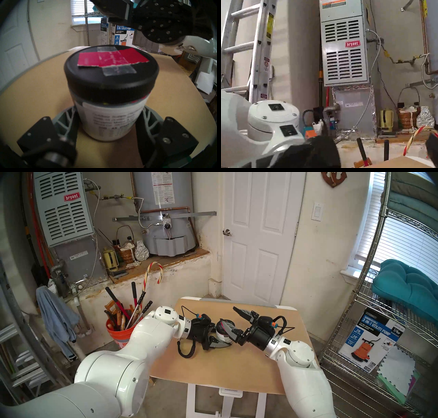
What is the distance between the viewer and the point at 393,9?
2012 mm

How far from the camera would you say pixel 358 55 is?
1367 mm

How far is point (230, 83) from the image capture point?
149.2 cm

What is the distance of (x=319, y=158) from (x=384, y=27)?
82.41 inches

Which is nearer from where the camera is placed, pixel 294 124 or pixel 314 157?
pixel 314 157

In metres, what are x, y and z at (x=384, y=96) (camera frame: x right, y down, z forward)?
(0.556, 0.123, 1.827)

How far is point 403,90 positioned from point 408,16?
2.849 feet

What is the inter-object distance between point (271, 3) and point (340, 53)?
2.113 ft

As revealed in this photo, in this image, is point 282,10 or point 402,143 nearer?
point 402,143

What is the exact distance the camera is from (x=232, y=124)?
24.4cm

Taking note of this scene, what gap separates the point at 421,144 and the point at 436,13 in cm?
110.2

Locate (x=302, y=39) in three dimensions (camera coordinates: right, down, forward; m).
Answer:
(-0.254, -0.423, 1.770)

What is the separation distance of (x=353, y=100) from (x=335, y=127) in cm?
29.4

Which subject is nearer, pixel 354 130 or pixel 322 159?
pixel 322 159

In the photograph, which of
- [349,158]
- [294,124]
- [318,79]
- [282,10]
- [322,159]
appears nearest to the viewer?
[322,159]

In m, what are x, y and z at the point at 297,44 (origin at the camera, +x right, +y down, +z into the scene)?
(-0.290, -0.357, 1.680)

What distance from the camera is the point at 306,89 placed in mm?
1745

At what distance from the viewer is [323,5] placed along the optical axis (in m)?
1.503

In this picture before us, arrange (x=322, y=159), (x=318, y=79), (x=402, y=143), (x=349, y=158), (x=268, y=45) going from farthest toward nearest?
(x=318, y=79), (x=268, y=45), (x=349, y=158), (x=402, y=143), (x=322, y=159)

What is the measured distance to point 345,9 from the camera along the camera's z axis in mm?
1427

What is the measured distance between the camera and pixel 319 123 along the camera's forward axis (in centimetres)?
152.0

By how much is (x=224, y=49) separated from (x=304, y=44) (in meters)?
0.664

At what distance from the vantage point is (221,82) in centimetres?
139.8
